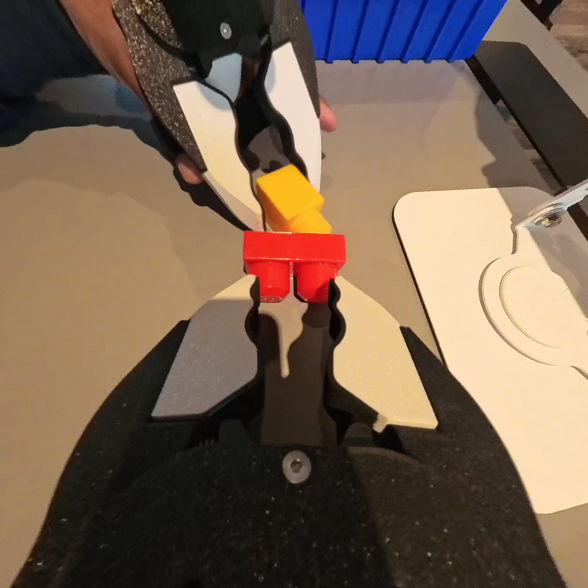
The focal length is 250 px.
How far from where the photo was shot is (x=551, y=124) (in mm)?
280

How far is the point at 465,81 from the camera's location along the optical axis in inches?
11.65

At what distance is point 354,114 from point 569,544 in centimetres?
35.3

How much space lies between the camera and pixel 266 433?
14.1cm

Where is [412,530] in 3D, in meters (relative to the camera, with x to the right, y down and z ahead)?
(0.020, 0.041, 0.042)

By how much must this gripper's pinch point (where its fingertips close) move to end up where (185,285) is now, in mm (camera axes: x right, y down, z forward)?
(-75, 3, 24)

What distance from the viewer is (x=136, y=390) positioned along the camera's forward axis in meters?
0.07

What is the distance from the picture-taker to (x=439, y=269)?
0.623ft

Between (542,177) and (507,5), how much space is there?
14.50 inches

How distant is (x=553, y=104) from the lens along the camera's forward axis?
0.30 m

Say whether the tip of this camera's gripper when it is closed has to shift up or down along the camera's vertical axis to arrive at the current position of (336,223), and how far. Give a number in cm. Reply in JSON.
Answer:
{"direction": "up", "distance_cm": 4.9}

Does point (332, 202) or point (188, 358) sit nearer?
point (188, 358)

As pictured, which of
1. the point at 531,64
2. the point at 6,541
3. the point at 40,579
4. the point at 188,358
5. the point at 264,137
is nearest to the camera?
the point at 40,579

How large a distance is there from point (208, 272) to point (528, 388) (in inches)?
8.96

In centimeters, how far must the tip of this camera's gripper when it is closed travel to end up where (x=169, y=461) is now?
10.7

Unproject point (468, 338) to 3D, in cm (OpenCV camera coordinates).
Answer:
(12.1, 3.1, 17.1)

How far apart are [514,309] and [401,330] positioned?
0.14m

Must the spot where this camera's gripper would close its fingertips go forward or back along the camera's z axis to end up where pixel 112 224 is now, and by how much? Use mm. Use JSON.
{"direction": "forward", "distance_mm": 35}

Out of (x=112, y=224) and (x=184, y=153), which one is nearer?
(x=184, y=153)

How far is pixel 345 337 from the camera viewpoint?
0.288 feet

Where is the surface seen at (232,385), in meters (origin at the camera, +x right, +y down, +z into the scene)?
(-0.017, 0.026, 0.070)

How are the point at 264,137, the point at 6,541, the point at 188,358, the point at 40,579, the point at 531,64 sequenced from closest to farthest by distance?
the point at 40,579, the point at 188,358, the point at 6,541, the point at 264,137, the point at 531,64

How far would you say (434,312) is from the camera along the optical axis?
0.18m

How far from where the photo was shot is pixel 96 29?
0.445ft

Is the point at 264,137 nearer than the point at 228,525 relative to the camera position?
No

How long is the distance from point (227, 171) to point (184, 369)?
0.12m

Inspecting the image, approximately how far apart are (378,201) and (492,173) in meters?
0.13
